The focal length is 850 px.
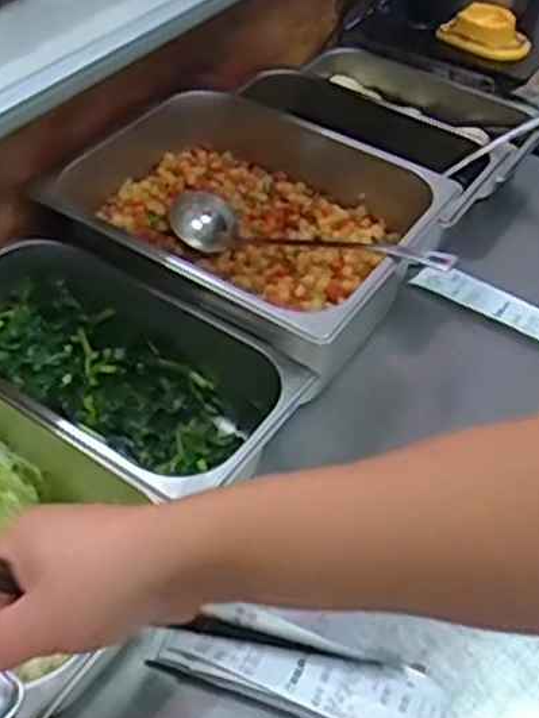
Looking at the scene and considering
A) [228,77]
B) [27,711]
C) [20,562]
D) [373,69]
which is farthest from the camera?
[373,69]

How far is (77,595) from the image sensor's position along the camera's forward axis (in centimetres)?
37.9

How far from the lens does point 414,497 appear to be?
0.34 meters

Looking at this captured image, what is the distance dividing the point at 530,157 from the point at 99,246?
609mm

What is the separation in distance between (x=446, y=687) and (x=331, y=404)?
0.829ft

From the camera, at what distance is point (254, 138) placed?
876 mm

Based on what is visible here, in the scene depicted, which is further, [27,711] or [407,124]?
[407,124]

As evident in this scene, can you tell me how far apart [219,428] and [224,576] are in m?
0.40

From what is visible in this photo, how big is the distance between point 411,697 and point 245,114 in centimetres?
55.2

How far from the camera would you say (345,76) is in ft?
3.65

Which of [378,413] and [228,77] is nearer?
[378,413]

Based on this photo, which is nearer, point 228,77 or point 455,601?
point 455,601

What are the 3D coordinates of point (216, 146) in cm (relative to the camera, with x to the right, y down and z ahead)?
(-5.7, -23.0, 89.9)

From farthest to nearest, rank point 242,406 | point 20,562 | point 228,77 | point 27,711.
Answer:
1. point 228,77
2. point 242,406
3. point 27,711
4. point 20,562

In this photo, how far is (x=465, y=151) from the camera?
962 millimetres

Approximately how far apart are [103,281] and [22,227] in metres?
0.09

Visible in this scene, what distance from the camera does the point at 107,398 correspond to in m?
0.76

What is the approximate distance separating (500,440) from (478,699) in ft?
1.17

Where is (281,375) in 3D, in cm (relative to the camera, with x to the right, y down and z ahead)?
(0.9, 1.3, 68.8)

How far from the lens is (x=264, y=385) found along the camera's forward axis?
2.348 feet

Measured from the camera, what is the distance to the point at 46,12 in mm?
666

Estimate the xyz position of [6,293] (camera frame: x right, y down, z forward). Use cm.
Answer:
(-24.6, -6.1, 78.2)

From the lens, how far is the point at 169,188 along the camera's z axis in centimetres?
86.3
